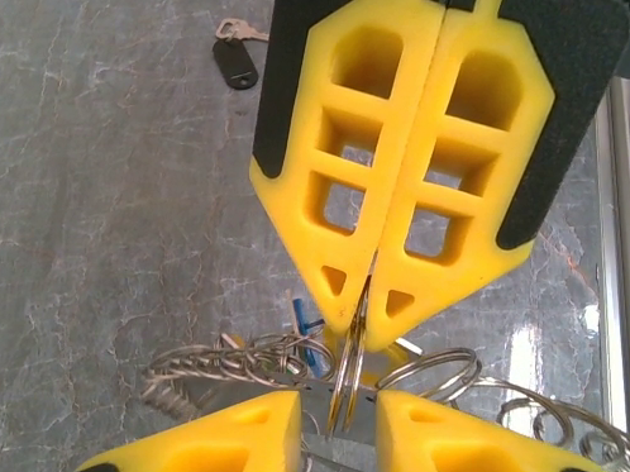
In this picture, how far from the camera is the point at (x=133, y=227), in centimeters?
Approximately 27.8 cm.

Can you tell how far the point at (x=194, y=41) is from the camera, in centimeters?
Roughly 35.3 cm.

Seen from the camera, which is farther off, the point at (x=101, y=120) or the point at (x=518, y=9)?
the point at (x=101, y=120)

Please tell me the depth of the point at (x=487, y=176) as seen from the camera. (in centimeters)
I'd say 8.0 cm.

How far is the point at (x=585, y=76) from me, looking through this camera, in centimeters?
Estimated at 7.0 cm.

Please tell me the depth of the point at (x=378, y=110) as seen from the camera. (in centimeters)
7.9 cm, roughly.

